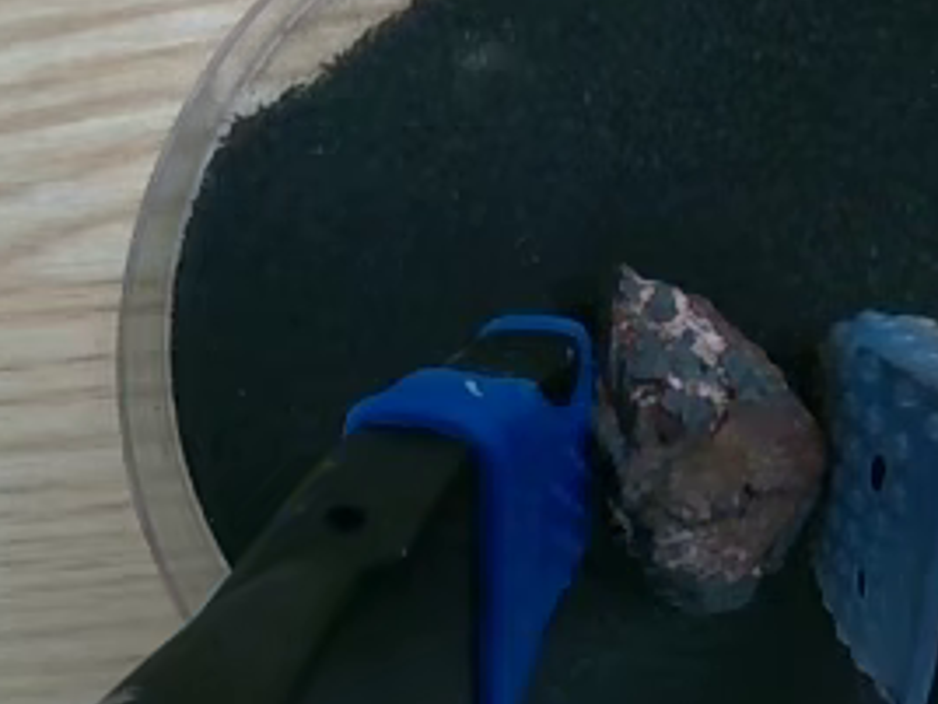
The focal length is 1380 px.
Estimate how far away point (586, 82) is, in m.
0.118
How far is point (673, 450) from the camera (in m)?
0.136
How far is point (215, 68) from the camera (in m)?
0.117
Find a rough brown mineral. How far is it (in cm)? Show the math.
Location: (715, 453)
Endpoints: (597, 431), (822, 464)
Span in pixels = sqrt((822 - 597)^2 + (464 - 431)^2) = 227 px
True span: about 2.3 cm
Depth = focal length * true span / span in pixels = 1380 * 2.3 / 227 = 14.0 cm
